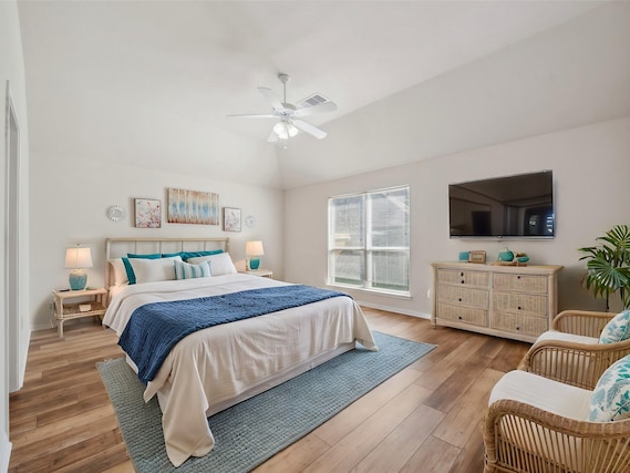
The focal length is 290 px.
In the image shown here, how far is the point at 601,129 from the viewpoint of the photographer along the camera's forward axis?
2999 millimetres

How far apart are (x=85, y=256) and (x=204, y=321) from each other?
110 inches

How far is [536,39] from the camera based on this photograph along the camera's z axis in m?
2.54

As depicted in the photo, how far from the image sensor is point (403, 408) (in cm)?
213

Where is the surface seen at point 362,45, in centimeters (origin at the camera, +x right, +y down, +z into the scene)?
(43, -172, 265)

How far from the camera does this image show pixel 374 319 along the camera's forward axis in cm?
436

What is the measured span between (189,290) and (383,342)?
2.32m

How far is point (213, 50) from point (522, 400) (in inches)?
138

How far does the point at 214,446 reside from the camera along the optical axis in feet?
5.82

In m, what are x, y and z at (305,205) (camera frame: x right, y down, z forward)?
(-0.20, -0.65, 6.18)

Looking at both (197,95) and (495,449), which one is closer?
(495,449)

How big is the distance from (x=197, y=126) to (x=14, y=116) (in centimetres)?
247

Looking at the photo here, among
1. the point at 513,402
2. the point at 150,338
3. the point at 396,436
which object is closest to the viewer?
the point at 513,402

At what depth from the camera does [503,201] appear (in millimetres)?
3570

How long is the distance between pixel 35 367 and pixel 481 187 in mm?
5200

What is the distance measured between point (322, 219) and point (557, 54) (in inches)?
159

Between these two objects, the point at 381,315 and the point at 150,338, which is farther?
the point at 381,315

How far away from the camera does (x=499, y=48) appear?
2.70 metres

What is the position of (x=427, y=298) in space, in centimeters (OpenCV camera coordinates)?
(169, 93, 435)

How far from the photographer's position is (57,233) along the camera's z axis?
406cm

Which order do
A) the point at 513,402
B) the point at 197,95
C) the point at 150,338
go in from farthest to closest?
the point at 197,95 → the point at 150,338 → the point at 513,402

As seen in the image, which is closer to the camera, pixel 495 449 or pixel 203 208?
pixel 495 449

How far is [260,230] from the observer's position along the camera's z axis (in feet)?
20.5
